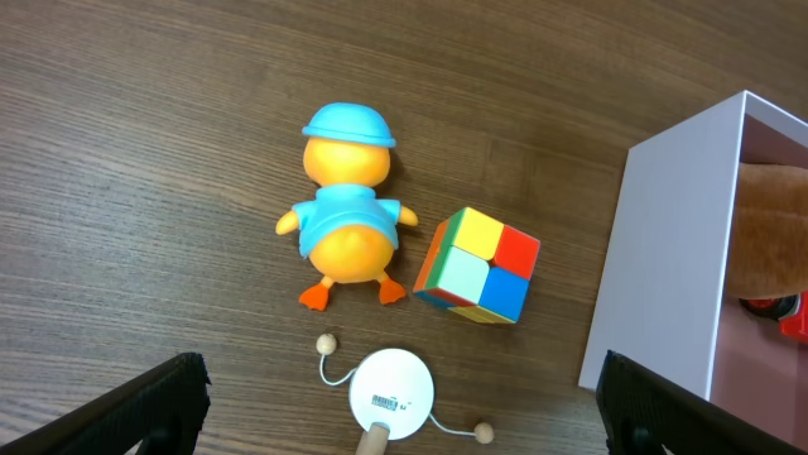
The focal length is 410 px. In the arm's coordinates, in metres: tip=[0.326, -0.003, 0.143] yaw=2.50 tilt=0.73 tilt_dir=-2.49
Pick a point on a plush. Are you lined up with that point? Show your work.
Plush: pixel (766, 267)
Spot straight below the gripper: (340, 345)
Error right in the picture ≈ 0.260 m
Error up in the picture ≈ 0.048 m
Picture right, in the arm's axes = (cos(yaw), sin(yaw)) = (cos(2.50), sin(2.50)) = (-0.801, 0.598)
Picture up, in the arm's axes = (-sin(yaw), cos(yaw)) = (-0.598, -0.801)
Move = error right × picture right + error up × picture up = 0.260 × (-0.801, 0.598) + 0.048 × (-0.598, -0.801) = (-0.237, 0.117) m
New position = tip + move = (0.326, -0.003) + (-0.237, 0.117) = (0.089, 0.114) m
Distance to move = √((-0.237)² + 0.117²) = 0.264 m
Lined up (within 0.02 m)? 0.264 ≥ 0.02, so no
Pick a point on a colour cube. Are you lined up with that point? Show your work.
Colour cube: pixel (472, 282)
Spot straight below the gripper: (340, 345)
Error right in the picture ≈ 0.064 m
Error up in the picture ≈ 0.034 m
Picture right, in the arm's axes = (cos(yaw), sin(yaw)) = (cos(2.50), sin(2.50)) = (-0.801, 0.598)
Picture up, in the arm's axes = (-sin(yaw), cos(yaw)) = (-0.598, -0.801)
Move = error right × picture right + error up × picture up = 0.064 × (-0.801, 0.598) + 0.034 × (-0.598, -0.801) = (-0.072, 0.011) m
New position = tip + move = (0.326, -0.003) + (-0.072, 0.011) = (0.254, 0.008) m
Distance to move = √((-0.072)² + 0.011²) = 0.073 m
Lined up (within 0.02 m)? 0.073 ≥ 0.02, so no
